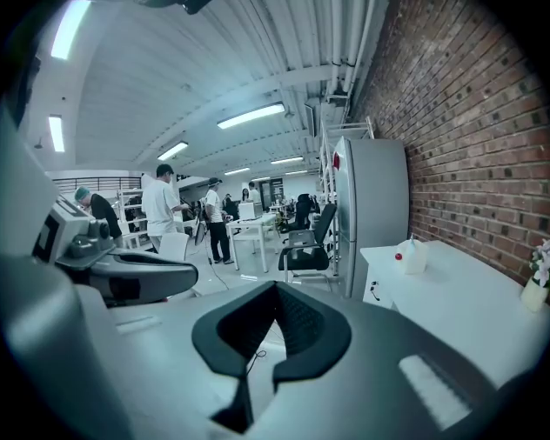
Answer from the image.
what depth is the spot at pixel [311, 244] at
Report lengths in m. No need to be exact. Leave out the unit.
1.11
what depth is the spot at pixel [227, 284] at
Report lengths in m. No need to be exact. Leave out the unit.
1.69
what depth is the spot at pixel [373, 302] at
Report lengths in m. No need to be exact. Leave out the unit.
0.50
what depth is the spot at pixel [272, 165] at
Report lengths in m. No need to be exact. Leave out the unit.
4.23
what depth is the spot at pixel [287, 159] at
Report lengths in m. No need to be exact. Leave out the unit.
4.13
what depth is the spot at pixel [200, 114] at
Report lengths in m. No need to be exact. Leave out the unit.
1.86
